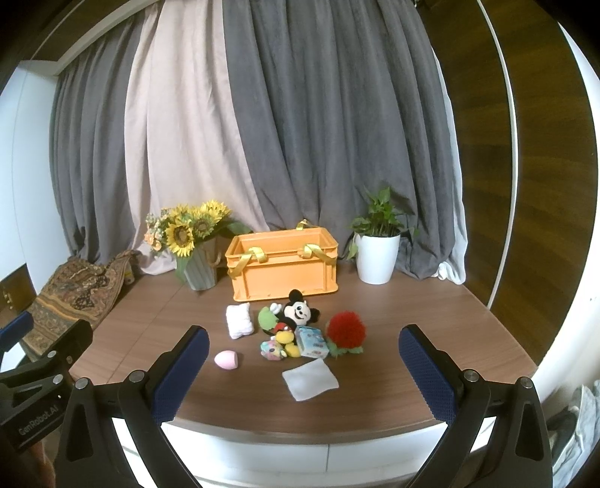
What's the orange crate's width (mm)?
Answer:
281 mm
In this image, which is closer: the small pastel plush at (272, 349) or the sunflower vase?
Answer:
The small pastel plush
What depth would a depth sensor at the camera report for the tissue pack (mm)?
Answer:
413 mm
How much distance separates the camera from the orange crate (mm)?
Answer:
584 mm
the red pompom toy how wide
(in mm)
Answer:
81 mm
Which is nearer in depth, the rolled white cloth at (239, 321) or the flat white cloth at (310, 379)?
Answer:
The flat white cloth
